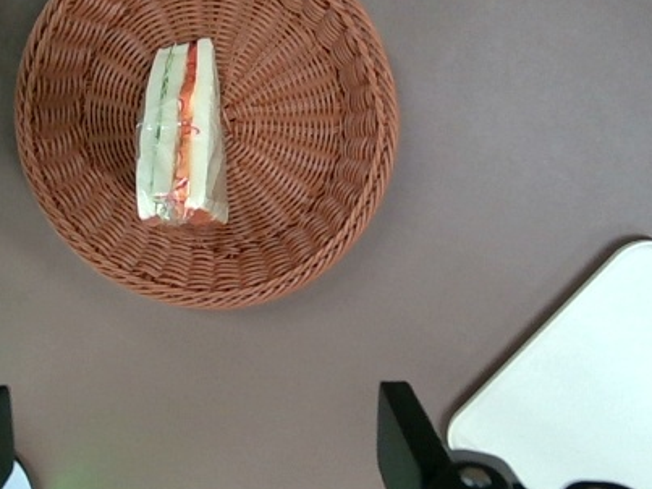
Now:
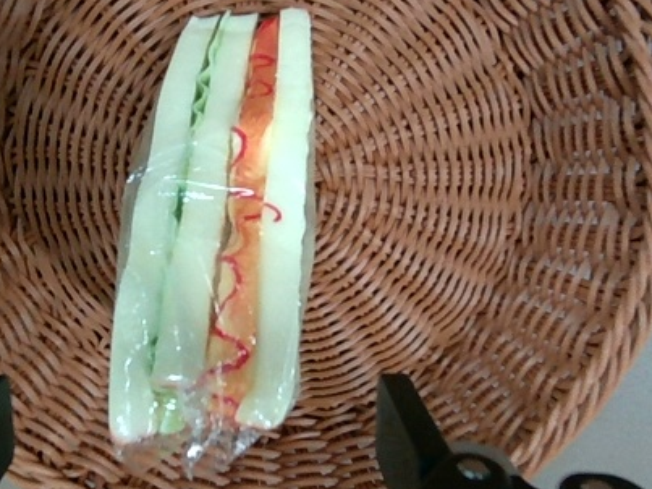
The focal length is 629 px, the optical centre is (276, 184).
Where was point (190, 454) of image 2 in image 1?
[167, 219]
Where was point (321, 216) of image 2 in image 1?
[236, 135]
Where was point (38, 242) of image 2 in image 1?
[105, 169]
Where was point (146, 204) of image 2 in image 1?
[144, 134]
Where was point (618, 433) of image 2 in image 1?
[425, 233]
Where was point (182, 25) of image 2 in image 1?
[155, 52]
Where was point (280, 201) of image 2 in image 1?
[198, 125]
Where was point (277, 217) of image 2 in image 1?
[197, 132]
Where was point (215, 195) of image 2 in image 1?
[172, 126]
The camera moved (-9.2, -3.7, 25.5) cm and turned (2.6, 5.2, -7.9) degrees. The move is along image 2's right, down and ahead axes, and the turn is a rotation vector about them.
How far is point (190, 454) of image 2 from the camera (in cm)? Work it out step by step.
In image 1: (167, 219)
Lens distortion: small
Without the rotation = (167, 219) rotated by (-2.6, -5.2, 7.9) degrees = (101, 229)
Shift in y = 229 - 454 = -225 px
Pixels from centre = 229 - 184 = 45 px
Depth = (focal length · move down - pixels from centre · move ahead) / shift = (629 · (-3.7) - 45 · 25.5) / (-225) = (-2327.3 - 1147.5) / (-225) = -3474.8 / (-225) = 15.4 cm
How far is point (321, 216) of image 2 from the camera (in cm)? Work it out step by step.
In image 1: (236, 135)
Lens distortion: small
Without the rotation = (236, 135) rotated by (-2.6, -5.2, 7.9) degrees = (184, 154)
Shift in x = 184 - 321 = -137 px
Pixels from centre = 184 - 276 = -92 px
Depth = (focal length · move right - pixels from centre · move ahead) / shift = (629 · (-9.2) - (-92) · 25.5) / (-137) = (-5786.8 - (-2346)) / (-137) = -3440.8 / (-137) = 25.1 cm
